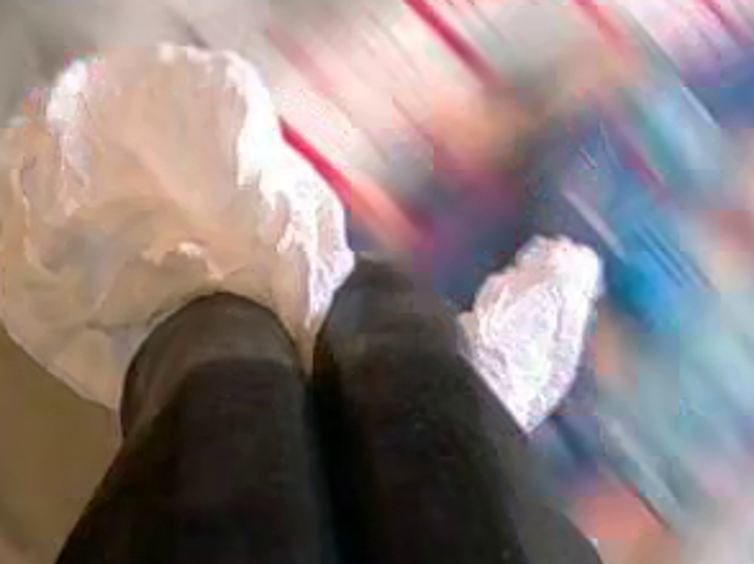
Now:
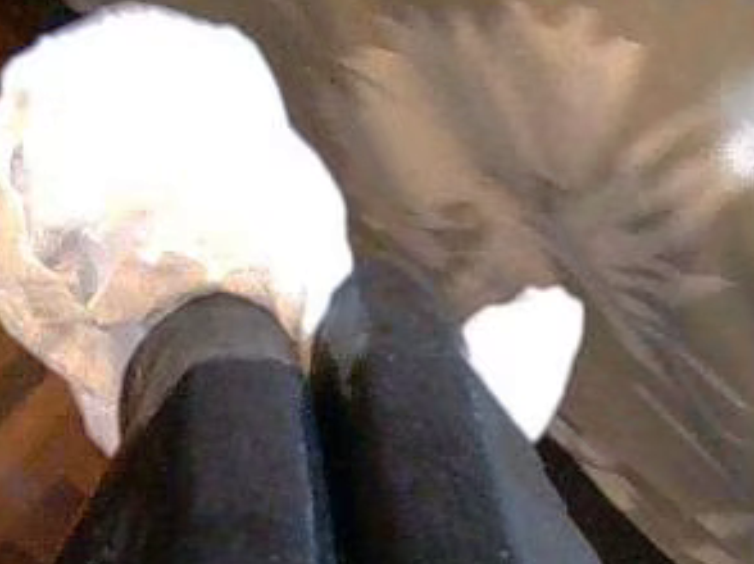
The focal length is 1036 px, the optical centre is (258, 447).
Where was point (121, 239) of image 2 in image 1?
moved
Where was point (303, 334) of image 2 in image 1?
moved
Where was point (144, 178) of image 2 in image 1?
moved
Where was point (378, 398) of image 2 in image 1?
on the gripper
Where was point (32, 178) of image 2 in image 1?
moved
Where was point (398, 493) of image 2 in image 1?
on the gripper
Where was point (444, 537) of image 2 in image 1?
on the gripper
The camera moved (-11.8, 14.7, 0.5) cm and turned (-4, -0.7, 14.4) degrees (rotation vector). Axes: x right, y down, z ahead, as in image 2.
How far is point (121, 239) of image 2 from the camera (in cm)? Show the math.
In image 1: it moved, so can't triangulate
Depth ≈ 9.3 cm
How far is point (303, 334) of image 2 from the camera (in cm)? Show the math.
In image 1: it moved, so can't triangulate
Depth ≈ 8.5 cm
